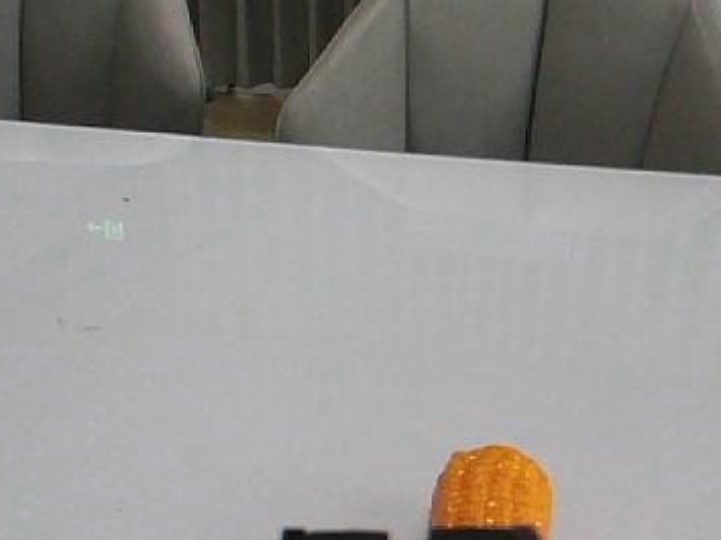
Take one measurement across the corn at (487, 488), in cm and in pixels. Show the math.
Physical span ≈ 4.4 cm
Edge pixels: (437, 483), (553, 496)
Span in the image = sqrt((553 - 437)^2 + (496 - 483)^2) = 117 px
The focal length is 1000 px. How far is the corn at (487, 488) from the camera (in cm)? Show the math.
Depth = focal length * physical span / span in the image = 1000 * 4.4 / 117 = 37.6 cm
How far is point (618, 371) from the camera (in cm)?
54.7
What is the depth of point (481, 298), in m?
0.62
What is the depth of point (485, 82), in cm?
104.3
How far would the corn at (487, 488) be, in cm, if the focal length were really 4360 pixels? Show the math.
Depth = focal length * physical span / span in the image = 4360 * 4.4 / 117 = 164.0 cm
